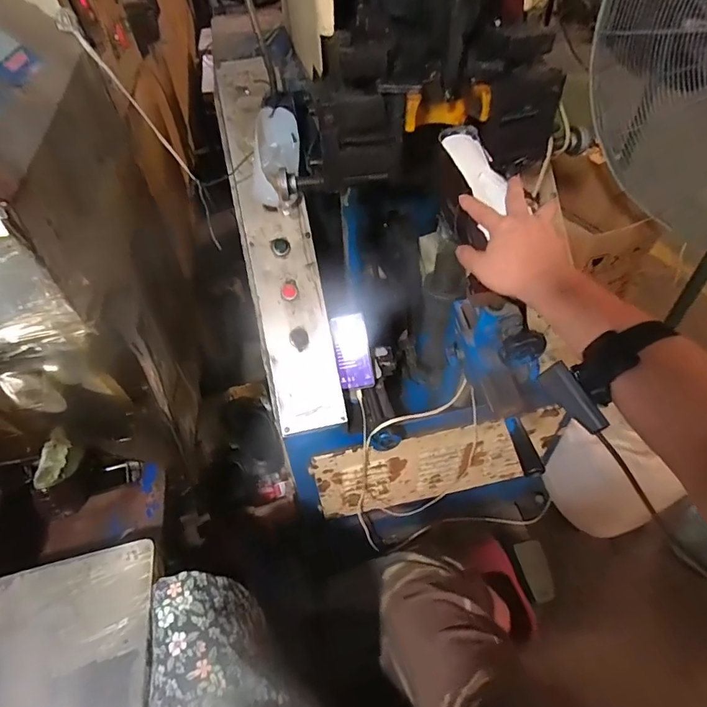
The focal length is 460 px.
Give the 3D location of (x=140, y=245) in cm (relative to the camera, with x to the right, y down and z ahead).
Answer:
(-35.1, -17.8, 75.1)

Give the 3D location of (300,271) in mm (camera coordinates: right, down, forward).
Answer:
(-103, -159, 884)

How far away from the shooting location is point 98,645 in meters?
0.53

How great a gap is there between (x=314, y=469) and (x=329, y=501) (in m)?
0.15

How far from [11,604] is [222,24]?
1233mm

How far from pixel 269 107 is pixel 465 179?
415mm

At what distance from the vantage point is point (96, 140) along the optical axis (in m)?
0.64

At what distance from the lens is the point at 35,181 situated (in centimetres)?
45.5

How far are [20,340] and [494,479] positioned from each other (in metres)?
1.01

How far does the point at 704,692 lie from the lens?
3.577ft

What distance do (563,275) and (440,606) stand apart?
0.45m

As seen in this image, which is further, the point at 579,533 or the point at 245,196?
the point at 579,533

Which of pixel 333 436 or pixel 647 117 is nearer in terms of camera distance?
pixel 333 436

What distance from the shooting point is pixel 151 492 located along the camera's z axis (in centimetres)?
73.8

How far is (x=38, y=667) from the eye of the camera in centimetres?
51.1

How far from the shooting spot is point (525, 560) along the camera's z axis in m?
1.21

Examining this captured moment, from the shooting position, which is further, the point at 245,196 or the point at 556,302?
the point at 245,196

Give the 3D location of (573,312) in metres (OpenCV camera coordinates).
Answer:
(0.198, -0.037, 0.410)

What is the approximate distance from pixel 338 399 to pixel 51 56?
2.179 ft

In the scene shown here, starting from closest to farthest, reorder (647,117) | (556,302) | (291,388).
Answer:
1. (556,302)
2. (291,388)
3. (647,117)

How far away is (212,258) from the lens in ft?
5.19

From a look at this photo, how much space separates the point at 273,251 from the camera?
0.87 m

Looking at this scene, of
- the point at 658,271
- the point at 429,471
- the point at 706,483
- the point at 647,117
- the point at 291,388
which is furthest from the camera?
the point at 647,117
